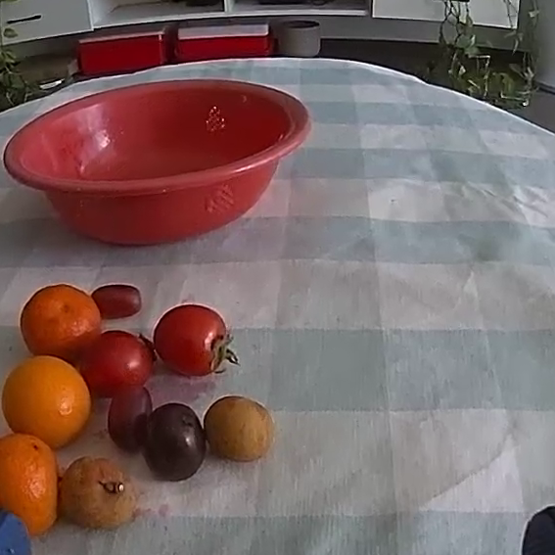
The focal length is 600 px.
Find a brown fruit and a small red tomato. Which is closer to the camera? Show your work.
Brown fruit: pixel (236, 422), depth ≈ 23.0 cm
Small red tomato: pixel (193, 334), depth ≈ 26.4 cm
Comparison: 23.0 < 26.4
Answer: brown fruit
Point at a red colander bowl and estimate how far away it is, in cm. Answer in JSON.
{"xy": [95, 161], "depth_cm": 42.0}
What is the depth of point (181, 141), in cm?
44.0
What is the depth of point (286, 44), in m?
2.037
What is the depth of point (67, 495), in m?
0.205
